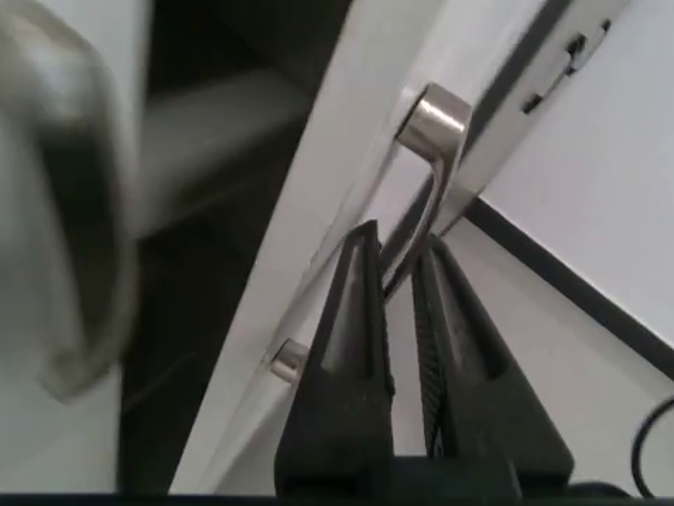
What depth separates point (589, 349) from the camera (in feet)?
2.71

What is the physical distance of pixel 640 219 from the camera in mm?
753

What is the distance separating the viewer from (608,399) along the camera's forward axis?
793mm

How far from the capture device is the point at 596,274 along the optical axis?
83.1cm

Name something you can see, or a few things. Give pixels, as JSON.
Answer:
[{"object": "handle", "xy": [433, 125]}]

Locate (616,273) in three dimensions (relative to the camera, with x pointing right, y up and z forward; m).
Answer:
(0.510, -0.037, 0.815)

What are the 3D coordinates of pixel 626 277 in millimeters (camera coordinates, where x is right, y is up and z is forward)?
(525, -45, 810)

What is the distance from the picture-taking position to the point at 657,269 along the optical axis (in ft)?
2.55

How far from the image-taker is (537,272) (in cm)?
88.1

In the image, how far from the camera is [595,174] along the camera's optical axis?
752 millimetres

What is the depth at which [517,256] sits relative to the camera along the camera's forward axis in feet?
2.92
